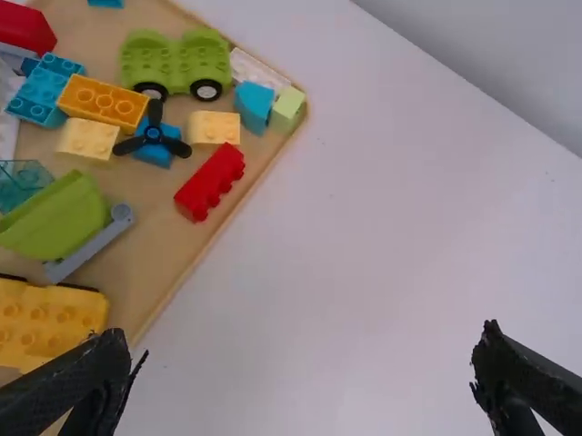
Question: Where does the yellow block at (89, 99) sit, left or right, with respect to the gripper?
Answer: Left, judging by the image.

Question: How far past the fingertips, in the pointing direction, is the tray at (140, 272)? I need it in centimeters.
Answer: Looks like 16.1cm.

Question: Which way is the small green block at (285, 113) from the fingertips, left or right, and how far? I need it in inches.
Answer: My estimate is 0.5in left.

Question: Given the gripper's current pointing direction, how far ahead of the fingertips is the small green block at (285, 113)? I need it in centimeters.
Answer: Around 25.2cm to go.

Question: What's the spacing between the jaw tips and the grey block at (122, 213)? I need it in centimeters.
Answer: Roughly 21.2cm.

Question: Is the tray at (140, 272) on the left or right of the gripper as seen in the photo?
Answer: Left, that's it.

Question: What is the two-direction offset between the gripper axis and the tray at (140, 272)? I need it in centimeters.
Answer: You'd move 12.5cm left and 8.5cm down.

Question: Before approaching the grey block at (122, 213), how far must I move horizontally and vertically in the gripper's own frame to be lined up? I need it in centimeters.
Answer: Move 12.9cm left and 3.6cm down.

